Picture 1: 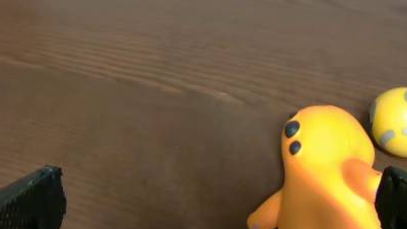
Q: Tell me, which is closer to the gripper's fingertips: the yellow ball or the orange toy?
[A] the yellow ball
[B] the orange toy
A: [B] the orange toy
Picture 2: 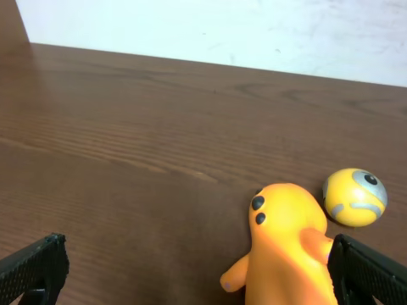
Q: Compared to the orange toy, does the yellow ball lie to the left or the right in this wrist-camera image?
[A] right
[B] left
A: [A] right
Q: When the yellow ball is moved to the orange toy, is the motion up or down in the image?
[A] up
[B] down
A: [B] down
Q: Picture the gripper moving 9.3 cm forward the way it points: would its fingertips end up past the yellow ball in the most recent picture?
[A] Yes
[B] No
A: [B] No
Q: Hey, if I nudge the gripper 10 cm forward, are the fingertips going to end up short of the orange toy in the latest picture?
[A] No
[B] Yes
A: [A] No
